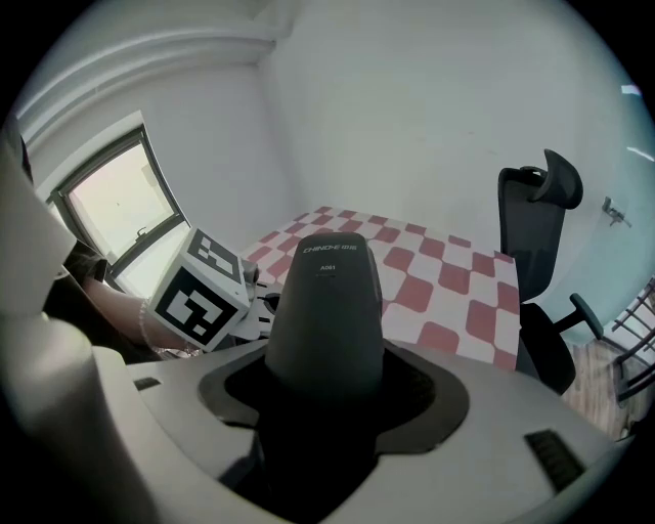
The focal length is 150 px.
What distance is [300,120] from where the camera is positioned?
949mm

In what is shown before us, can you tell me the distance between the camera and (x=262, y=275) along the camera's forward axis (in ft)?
1.386

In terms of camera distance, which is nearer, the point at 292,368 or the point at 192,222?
the point at 292,368

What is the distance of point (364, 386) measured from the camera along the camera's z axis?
6.1cm

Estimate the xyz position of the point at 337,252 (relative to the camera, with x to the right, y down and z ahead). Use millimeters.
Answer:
(5, -7, 105)

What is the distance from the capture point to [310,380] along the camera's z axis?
0.210 feet

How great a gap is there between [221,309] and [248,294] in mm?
56

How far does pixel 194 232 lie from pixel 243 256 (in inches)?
18.22

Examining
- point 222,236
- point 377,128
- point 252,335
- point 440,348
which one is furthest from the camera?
point 222,236

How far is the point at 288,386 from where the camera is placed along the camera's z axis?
0.207 ft

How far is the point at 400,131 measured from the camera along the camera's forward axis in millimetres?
668

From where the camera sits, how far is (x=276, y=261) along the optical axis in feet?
1.514

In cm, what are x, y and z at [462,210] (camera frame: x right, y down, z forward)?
(77.4, -30.5, 71.4)

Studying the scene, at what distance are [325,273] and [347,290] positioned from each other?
0.017 metres

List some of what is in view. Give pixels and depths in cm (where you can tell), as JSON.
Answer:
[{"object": "handset", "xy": [328, 306], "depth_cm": 8.5}, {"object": "chair", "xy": [536, 234]}]

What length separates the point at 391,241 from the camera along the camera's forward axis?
43.5 centimetres

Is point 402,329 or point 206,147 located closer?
point 402,329

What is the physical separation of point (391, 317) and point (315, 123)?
1314 millimetres
